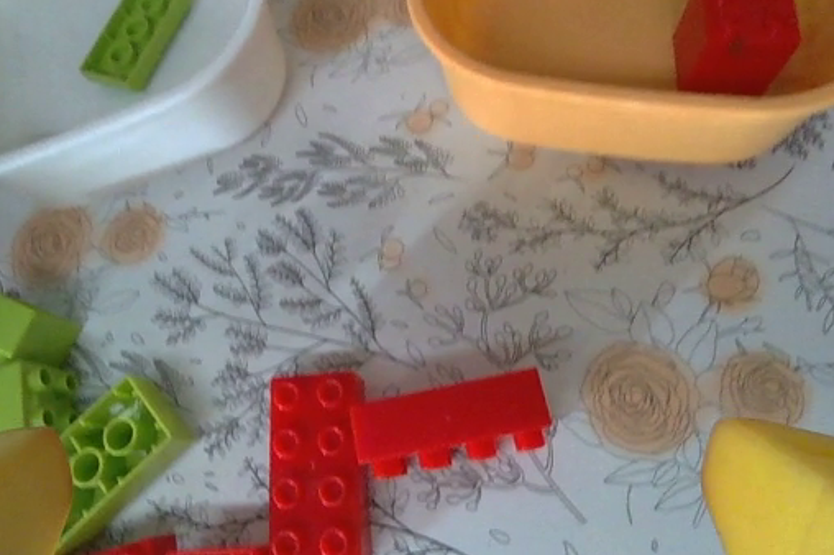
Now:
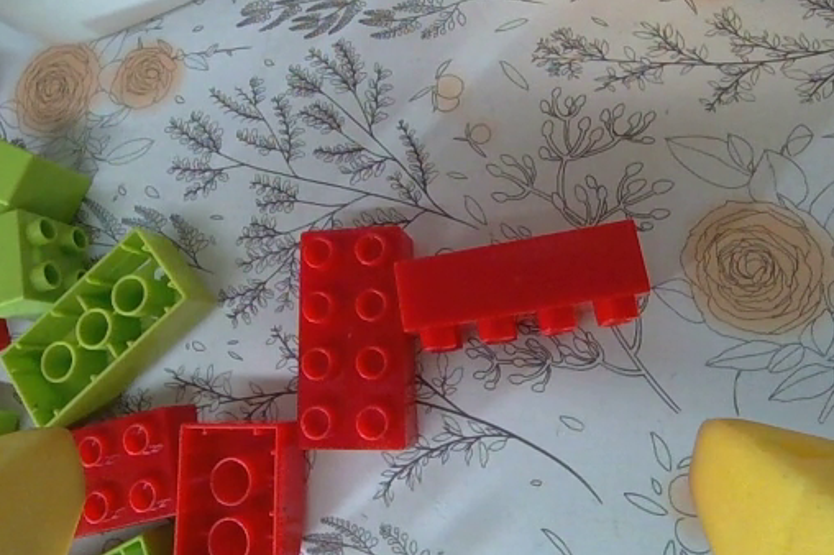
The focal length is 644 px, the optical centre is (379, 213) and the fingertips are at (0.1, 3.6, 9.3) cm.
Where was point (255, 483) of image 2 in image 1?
out of view
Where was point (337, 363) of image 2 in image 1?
[303, 492]
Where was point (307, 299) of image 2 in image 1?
[277, 437]
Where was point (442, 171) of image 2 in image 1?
[387, 320]
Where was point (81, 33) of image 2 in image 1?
[77, 199]
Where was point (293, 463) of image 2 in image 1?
out of view
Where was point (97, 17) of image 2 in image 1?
[95, 188]
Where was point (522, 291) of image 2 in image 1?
[454, 427]
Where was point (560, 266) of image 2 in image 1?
[482, 407]
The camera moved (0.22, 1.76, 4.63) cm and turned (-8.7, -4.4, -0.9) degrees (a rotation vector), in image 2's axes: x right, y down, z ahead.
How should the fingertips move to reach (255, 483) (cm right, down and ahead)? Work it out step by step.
In image 1: out of view, so can't triangulate
Estimated depth ≈ 18.0 cm
Right of the camera = (x − centre x) × depth ÷ focal length = (255 − 379) × 18.0 ÷ 644 = -3.5 cm
Down from the camera = (y − centre y) × depth ÷ focal length = (483 − 213) × 18.0 ÷ 644 = 7.5 cm
From the fingertips = (right, down, depth) − fingertips = (-3.5, 7.5, 18.0) − (0.1, 3.6, 9.3) = (-3.6, 3.9, 8.7) cm
Is that point where the fingertips would close? no
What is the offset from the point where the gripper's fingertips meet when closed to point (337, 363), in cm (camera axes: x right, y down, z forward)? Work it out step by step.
In image 1: (303, 492)
Lens distortion: small, but there's too little parallax to triangulate reliably
Estimated depth ≈ 18.1 cm
Right of the camera = (x − centre x) × depth ÷ focal length = (337 − 379) × 18.1 ÷ 644 = -1.2 cm
Down from the camera = (y − centre y) × depth ÷ focal length = (363 − 213) × 18.1 ÷ 644 = 4.2 cm
From the fingertips = (right, down, depth) − fingertips = (-1.2, 4.2, 18.1) − (0.1, 3.6, 9.3) = (-1.3, 0.6, 8.8) cm
Is that point where the fingertips would close? no
